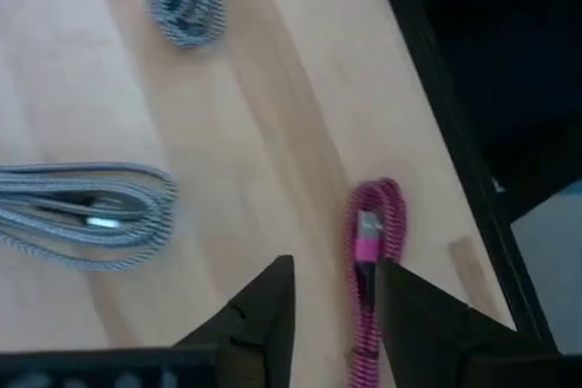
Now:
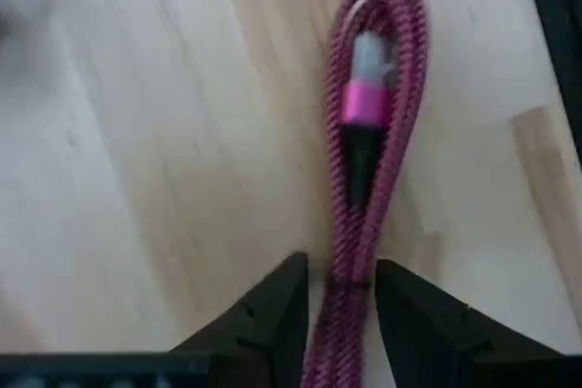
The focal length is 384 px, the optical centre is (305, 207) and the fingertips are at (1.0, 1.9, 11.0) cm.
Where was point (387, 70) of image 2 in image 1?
[379, 229]
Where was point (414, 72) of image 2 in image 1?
[398, 229]
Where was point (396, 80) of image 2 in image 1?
[385, 234]
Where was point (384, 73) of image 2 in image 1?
[377, 231]
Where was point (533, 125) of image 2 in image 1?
[462, 248]
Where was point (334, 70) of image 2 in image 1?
[346, 232]
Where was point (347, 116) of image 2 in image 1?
[357, 258]
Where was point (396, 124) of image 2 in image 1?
[388, 258]
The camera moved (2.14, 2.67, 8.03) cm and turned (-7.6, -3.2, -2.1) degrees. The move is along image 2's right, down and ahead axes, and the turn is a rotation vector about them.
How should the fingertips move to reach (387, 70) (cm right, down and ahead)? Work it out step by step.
Same point in image 1: (379, 229)
Lens distortion: small
Corrected for the turn = (379, 229) rotated by (7.6, 3.2, 2.1) degrees = (402, 181)
Disparity in y = 181 - 70 = 111 px
Pixels from centre = 181 - 207 = -26 px
Depth = (focal length * move down - pixels from centre * move ahead) / disparity = (384 * 2.67 - (-26) * 8.03) / 111 = (1025.28 - (-208.78)) / 111 = 1234.06 / 111 = 11.1 cm
Right of the camera = (x - centre x) * depth / focal length = (387 - 305) * 11.1 / 384 = 2.4 cm
Down from the camera = (y - centre y) * depth / focal length = (70 - 207) * 11.1 / 384 = -4.0 cm
From the fingertips = (right, down, depth) - fingertips = (2.4, -4.0, 11.1) - (1.0, 1.9, 11.0) = (1.4, -5.9, 0.1) cm
Between the fingers? no
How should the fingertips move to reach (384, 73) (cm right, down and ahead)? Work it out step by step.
Same point in image 1: (377, 231)
Lens distortion: small
Corrected for the turn = (377, 231) rotated by (7.6, 3.2, 2.1) degrees = (399, 183)
Disparity in y = 183 - 73 = 110 px
Pixels from centre = 183 - 207 = -24 px
Depth = (focal length * move down - pixels from centre * move ahead) / disparity = (384 * 2.67 - (-24) * 8.03) / 110 = (1025.28 - (-192.72)) / 110 = 1218 / 110 = 11.1 cm
Right of the camera = (x - centre x) * depth / focal length = (384 - 305) * 11.1 / 384 = 2.3 cm
Down from the camera = (y - centre y) * depth / focal length = (73 - 207) * 11.1 / 384 = -3.9 cm
From the fingertips = (right, down, depth) - fingertips = (2.3, -3.9, 11.1) - (1.0, 1.9, 11.0) = (1.3, -5.8, 0.1) cm
Between the fingers? no
